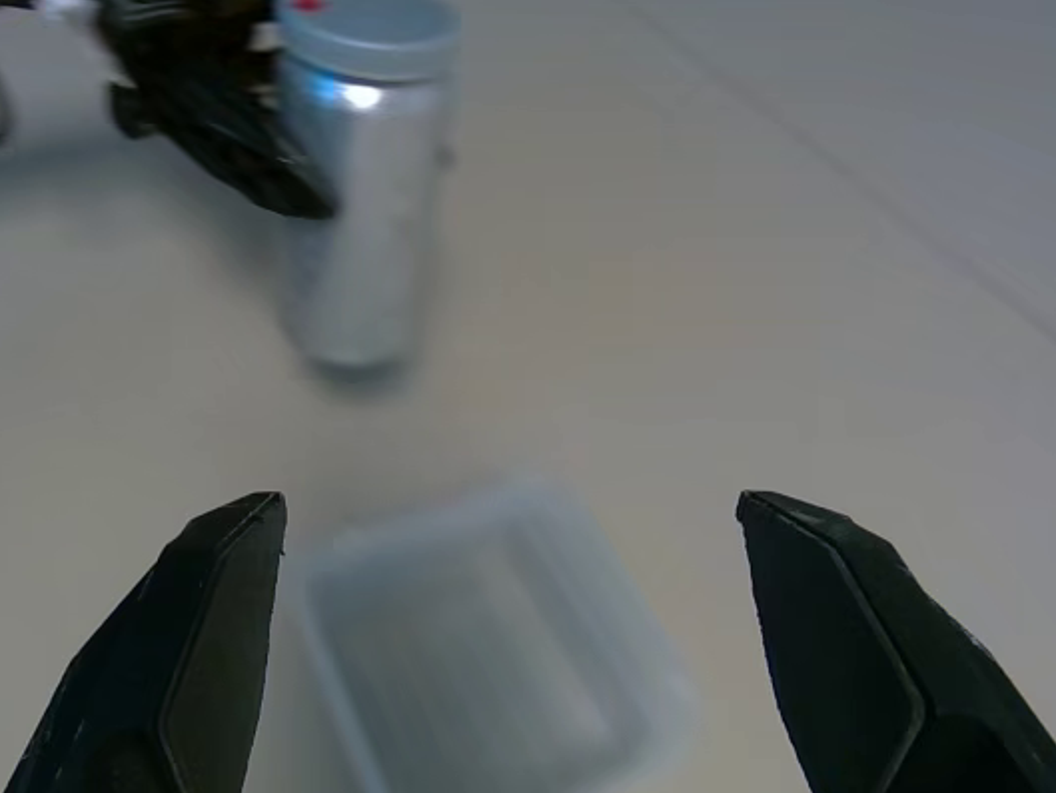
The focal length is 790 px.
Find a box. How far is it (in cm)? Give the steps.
Position in the image: (492, 646)
Edge pixels: (332, 720), (644, 601)
Size in pixels = sqrt((644 - 332)^2 + (720 - 601)^2) = 334 px
True size: about 12.6 cm
Depth = focal length * true size / size in pixels = 790 * 12.6 / 334 = 29.8 cm
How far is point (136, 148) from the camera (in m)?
0.50
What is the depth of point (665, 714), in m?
0.28
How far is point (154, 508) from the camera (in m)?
0.32
